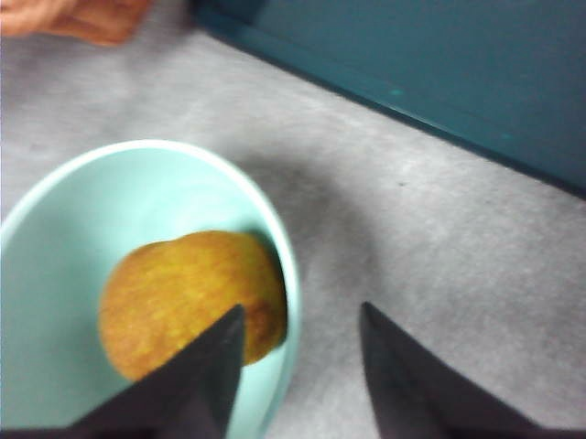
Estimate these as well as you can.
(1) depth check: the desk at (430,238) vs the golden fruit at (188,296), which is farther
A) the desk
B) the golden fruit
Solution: A
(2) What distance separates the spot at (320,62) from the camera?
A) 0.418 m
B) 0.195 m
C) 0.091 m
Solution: B
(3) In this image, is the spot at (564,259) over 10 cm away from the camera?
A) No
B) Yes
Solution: B
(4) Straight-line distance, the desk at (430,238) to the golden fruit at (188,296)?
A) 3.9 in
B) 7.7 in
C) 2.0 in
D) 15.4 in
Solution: A
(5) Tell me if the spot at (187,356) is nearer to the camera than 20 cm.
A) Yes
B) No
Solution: A
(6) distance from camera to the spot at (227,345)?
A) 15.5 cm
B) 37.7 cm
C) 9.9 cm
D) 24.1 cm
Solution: C
